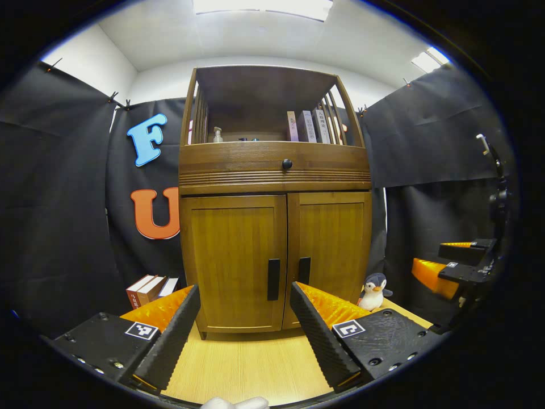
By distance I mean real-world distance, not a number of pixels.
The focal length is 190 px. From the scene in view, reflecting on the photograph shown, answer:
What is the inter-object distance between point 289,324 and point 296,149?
0.615 meters

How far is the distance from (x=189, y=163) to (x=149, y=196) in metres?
0.526

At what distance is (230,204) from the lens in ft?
1.391

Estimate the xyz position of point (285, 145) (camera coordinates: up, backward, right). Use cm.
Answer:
(17.7, -45.1, 3.8)

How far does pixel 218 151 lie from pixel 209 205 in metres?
0.155

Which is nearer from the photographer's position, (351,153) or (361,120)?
(351,153)

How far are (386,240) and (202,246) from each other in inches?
46.59

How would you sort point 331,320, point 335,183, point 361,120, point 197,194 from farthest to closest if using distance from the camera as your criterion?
1. point 361,120
2. point 335,183
3. point 197,194
4. point 331,320

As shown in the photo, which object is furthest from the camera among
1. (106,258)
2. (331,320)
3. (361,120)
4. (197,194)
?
(361,120)

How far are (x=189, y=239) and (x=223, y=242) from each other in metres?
0.087

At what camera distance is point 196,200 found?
0.407m

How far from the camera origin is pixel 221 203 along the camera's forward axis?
16.53 inches

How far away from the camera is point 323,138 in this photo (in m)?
0.682

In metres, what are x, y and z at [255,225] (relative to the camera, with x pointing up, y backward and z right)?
(-0.060, -0.438, -0.042)

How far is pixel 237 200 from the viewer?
42.7cm

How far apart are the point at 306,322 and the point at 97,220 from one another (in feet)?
3.121

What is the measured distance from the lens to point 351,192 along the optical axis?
47.7cm

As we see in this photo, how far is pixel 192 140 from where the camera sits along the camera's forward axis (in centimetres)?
49.5

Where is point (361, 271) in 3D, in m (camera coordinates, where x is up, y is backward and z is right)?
(-0.238, -0.487, 0.289)

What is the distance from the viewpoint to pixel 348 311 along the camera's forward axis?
94mm

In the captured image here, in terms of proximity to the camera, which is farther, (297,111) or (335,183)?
(297,111)

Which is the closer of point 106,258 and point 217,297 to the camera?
point 217,297

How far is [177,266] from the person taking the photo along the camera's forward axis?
769 millimetres
